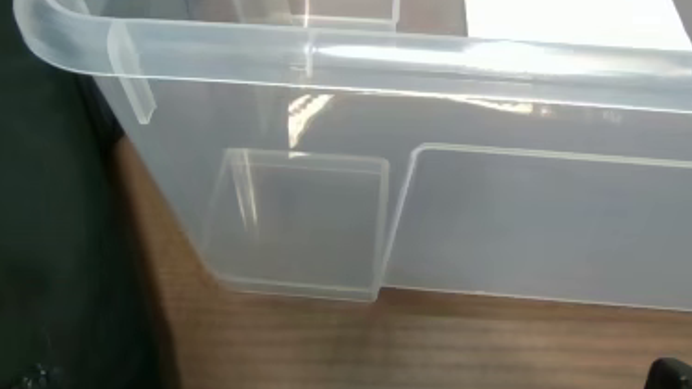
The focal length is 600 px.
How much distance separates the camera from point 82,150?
25.2cm

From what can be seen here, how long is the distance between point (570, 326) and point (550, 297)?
1.4 centimetres

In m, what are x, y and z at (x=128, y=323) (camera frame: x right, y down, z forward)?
(-0.078, 0.046, 0.214)

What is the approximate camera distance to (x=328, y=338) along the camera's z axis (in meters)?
0.230

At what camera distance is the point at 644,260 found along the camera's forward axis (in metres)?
0.194

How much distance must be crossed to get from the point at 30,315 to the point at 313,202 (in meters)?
0.112

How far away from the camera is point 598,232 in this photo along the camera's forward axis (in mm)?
180

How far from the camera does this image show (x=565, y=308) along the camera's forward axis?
23.6 centimetres

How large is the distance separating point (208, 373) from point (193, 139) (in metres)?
0.104

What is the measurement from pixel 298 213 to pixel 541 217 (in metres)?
0.071

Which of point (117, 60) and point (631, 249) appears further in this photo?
point (631, 249)

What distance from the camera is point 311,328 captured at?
23.2 cm

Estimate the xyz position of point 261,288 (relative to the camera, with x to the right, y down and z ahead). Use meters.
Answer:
(-0.033, 0.036, 0.235)

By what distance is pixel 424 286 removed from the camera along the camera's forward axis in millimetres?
229

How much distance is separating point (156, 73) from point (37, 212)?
13.8cm

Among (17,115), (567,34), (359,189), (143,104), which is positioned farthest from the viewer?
(567,34)

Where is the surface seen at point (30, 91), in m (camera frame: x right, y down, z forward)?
(-0.144, -0.047, 0.270)

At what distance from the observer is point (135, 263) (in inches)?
9.78

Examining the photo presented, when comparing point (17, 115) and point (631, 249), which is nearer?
point (631, 249)

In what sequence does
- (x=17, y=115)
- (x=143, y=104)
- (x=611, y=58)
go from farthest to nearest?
(x=17, y=115) > (x=143, y=104) > (x=611, y=58)

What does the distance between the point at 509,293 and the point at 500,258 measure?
34mm

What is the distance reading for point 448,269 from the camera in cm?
21.1

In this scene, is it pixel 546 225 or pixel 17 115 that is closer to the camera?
pixel 546 225
